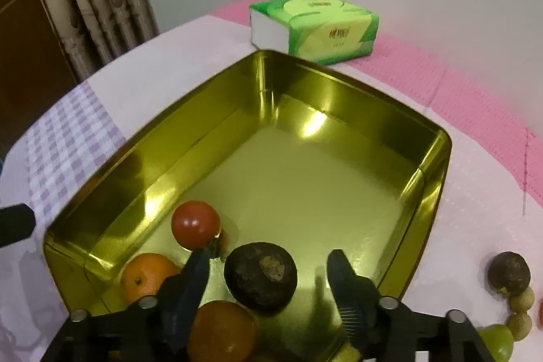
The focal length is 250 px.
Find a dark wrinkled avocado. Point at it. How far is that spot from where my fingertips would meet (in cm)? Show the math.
Where the fingertips would meet: pixel (269, 258), depth ≈ 12.9 cm
Dark wrinkled avocado: pixel (260, 271), depth ≈ 12.0 cm
Forward = object depth − fingertip depth = 12.0 − 12.9 = -0.9 cm
Right of the fingertips ≈ -0.4 cm
Down from the fingertips ≈ 0.5 cm
Straight-line distance = √(forward² + right² + down²) = √((-0.9)² + (-0.4)² + 0.5²) = 1.1 cm
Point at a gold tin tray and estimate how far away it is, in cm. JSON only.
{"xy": [307, 160], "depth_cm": 18.7}
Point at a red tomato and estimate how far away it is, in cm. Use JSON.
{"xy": [195, 220], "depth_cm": 13.8}
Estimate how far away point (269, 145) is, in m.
0.20
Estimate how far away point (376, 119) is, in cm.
17.9
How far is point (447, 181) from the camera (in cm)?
17.6
